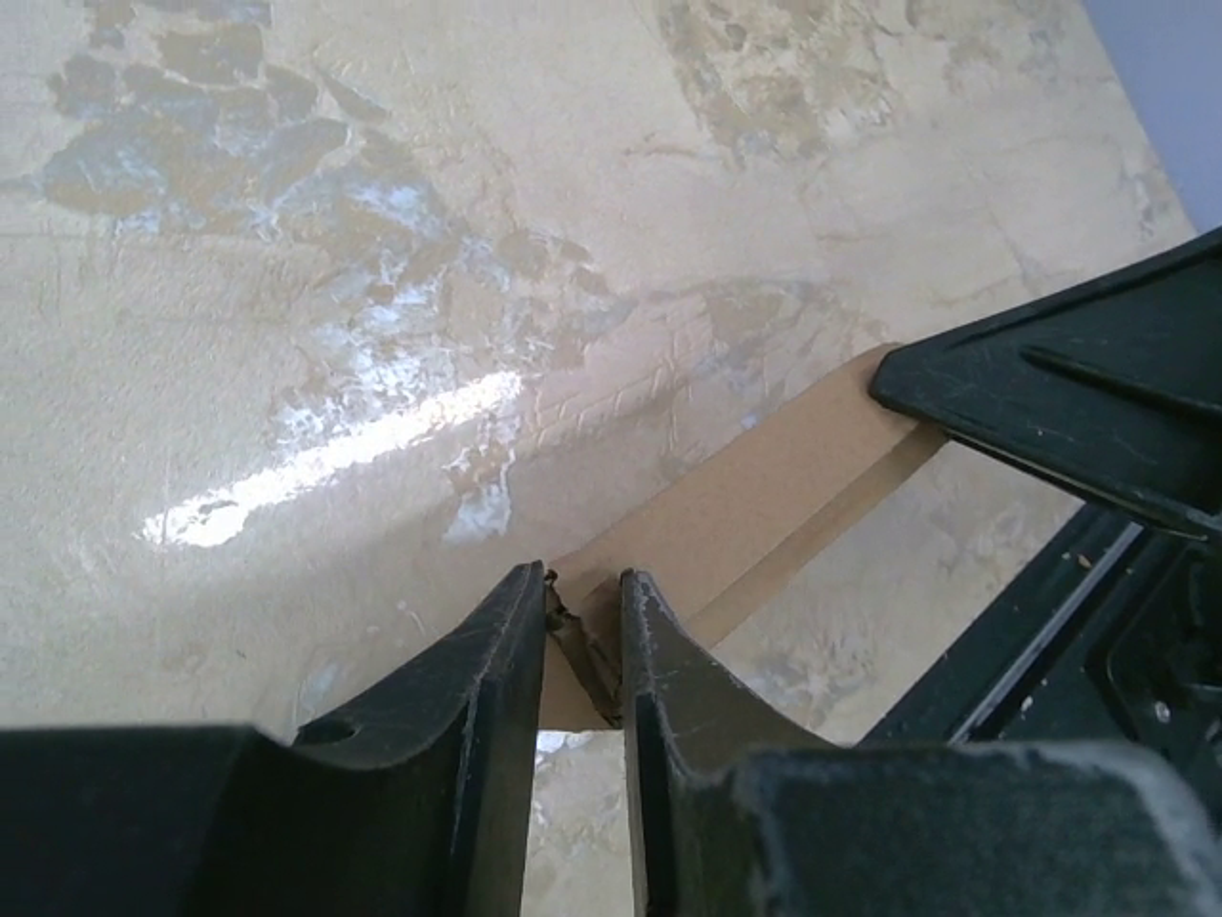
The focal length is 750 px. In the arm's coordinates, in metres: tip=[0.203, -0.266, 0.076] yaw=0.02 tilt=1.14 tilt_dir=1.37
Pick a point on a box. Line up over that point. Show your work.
Box: at (764, 507)
Where the gripper would land: (581, 587)
Error right in the image ≈ 0.042 m
Error up in the image ≈ 0.019 m
Image right, in the arm's axes = (cos(yaw), sin(yaw)) = (cos(0.02), sin(0.02)) = (1.000, 0.020)
Image up, in the arm's axes = (-sin(yaw), cos(yaw)) = (-0.020, 1.000)
Move = error right * image right + error up * image up = 0.042 * (1.000, 0.020) + 0.019 * (-0.020, 1.000) = (0.042, 0.020) m
Goal = tip + move = (0.203, -0.266) + (0.042, 0.020) = (0.245, -0.246) m
Distance to move = sqrt(0.042^2 + 0.020^2) = 0.047 m
Already lined up (within 0.02 m)? 0.047 >= 0.02, so no
